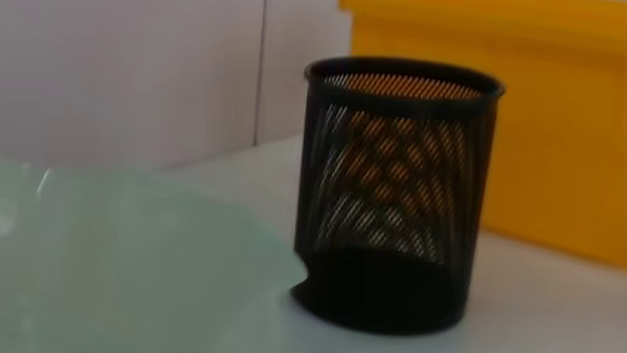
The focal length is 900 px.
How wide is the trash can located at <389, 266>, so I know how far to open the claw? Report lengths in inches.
Approximately 3.0in.
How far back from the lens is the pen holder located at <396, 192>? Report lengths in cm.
Approximately 36.0cm.
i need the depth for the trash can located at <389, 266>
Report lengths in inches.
Approximately 14.6in.
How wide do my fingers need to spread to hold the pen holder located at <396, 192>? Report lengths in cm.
Approximately 7.6cm.
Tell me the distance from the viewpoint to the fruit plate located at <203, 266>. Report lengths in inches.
Approximately 14.3in.
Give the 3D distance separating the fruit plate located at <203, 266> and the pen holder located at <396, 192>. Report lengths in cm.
Approximately 8.3cm.
